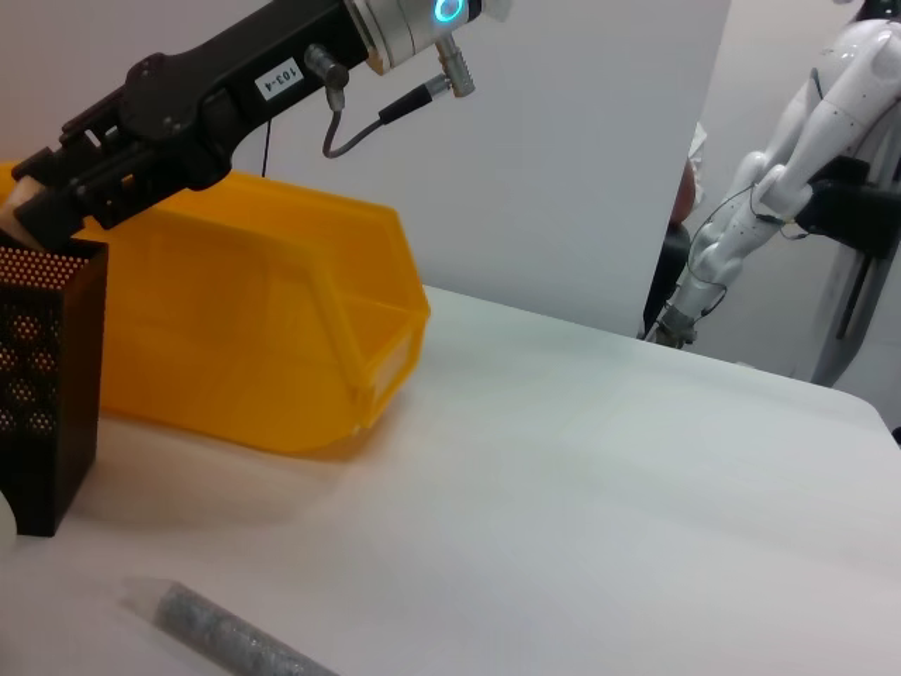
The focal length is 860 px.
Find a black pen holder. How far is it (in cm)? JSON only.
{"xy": [44, 396], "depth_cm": 33.8}
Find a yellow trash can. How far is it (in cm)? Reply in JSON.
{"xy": [268, 324], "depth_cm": 42.8}
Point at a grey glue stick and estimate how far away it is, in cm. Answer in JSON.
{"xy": [225, 634], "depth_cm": 30.9}
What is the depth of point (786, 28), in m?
2.249
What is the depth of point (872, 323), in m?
1.935
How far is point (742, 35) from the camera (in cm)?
227.7
